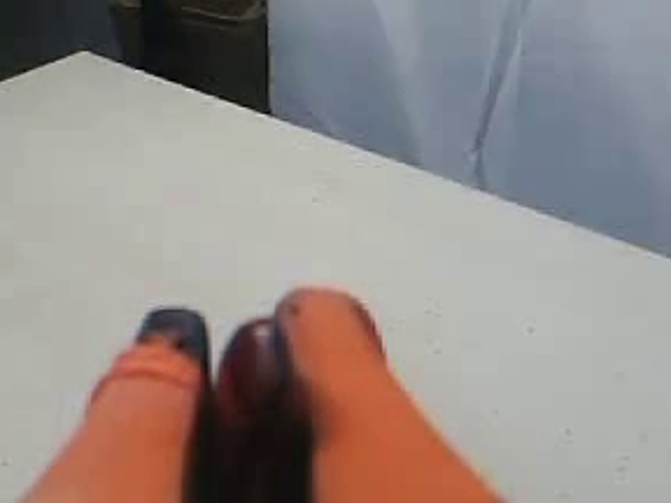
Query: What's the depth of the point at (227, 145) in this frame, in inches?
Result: 26.7in
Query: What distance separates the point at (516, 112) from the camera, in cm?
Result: 74.1cm
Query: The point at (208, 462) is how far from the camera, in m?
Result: 0.092m
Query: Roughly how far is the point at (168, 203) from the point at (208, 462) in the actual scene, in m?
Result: 0.535m
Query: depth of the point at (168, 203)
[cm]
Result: 62.0cm
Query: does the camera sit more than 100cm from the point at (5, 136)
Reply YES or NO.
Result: NO
